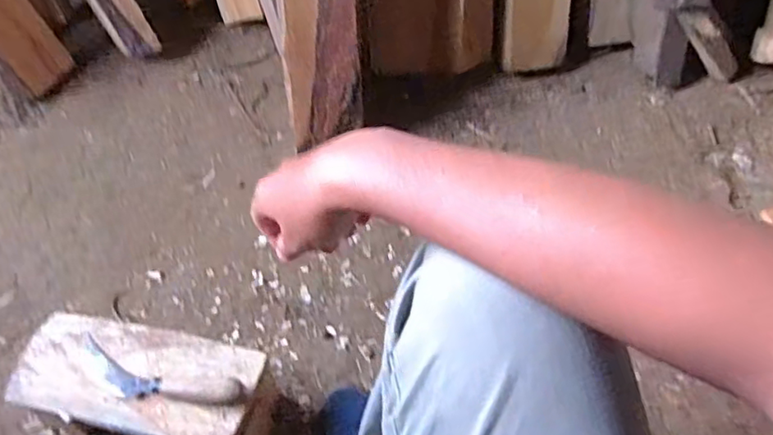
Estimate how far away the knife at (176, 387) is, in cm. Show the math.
Edge pixels: (88, 347), (247, 396)
Real size across the view ≈ 19.1 cm
Apparent size = √((247 - 88)² + (396 - 347)²) = 166 px
Focal length ≈ 600 px
Distance from the camera = focal length × real size / apparent size = 600 × 19.1 / 166 = 69.0 cm
